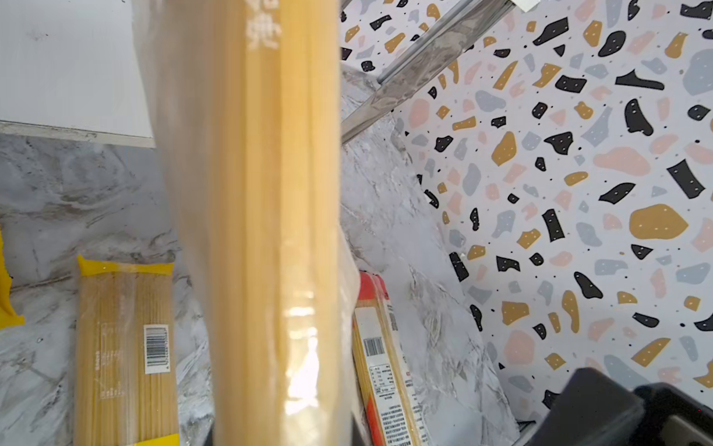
If you measured from the camera, would the spot at pixel (490, 403) or the spot at pixel (164, 277) be closer? Answer in a sentence.
In the depth comparison of the spot at pixel (490, 403) and the spot at pixel (164, 277), the closer one is the spot at pixel (164, 277).
The spot at pixel (505, 322) nearer to the lens than the spot at pixel (26, 379)? True or false?
false
How far from the camera would you say the spot at pixel (593, 330) is, in centimeters? Answer in a sentence.
From the look of it, the spot at pixel (593, 330) is 75cm from the camera.
